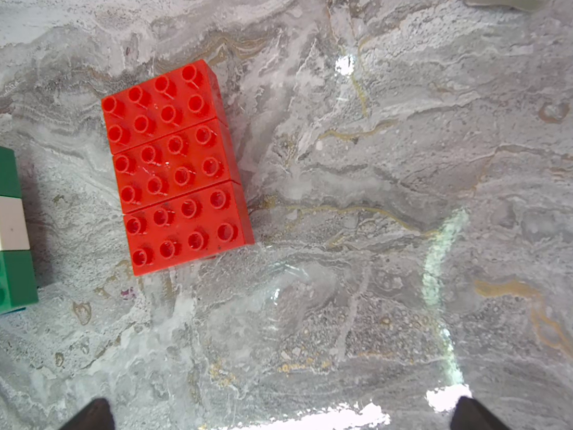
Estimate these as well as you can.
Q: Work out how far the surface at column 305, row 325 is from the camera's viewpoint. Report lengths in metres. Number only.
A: 0.206
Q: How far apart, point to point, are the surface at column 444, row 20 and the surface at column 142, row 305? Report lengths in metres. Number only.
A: 0.244
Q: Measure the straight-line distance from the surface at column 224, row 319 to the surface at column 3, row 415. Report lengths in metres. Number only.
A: 0.173
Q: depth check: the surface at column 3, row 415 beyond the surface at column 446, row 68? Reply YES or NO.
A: YES.
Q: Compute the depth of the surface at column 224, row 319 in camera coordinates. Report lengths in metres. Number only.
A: 0.214
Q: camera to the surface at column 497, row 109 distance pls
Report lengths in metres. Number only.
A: 0.197
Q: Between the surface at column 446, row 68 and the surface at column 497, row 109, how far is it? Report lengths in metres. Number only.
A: 0.035
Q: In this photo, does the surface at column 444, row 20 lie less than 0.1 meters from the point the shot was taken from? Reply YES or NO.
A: NO.
